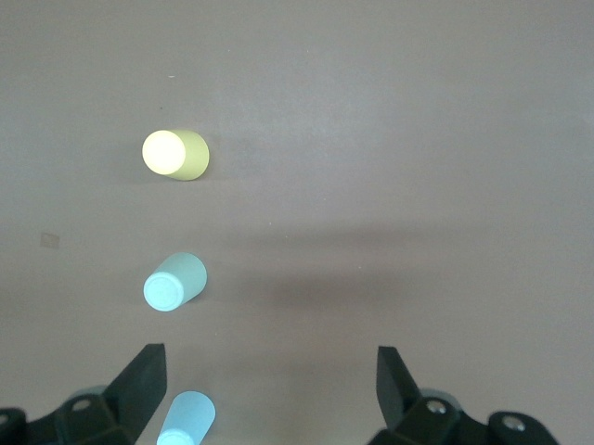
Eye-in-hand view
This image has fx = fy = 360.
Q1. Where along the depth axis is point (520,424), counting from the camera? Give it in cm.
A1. Approximately 9.4 cm

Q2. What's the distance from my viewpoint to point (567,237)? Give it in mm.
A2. Approximately 545 mm

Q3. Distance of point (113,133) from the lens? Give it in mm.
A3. Approximately 540 mm

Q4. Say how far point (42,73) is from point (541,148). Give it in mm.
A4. Approximately 750 mm

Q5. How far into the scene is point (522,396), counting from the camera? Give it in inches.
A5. Approximately 23.0 in

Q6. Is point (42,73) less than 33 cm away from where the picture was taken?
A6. Nope

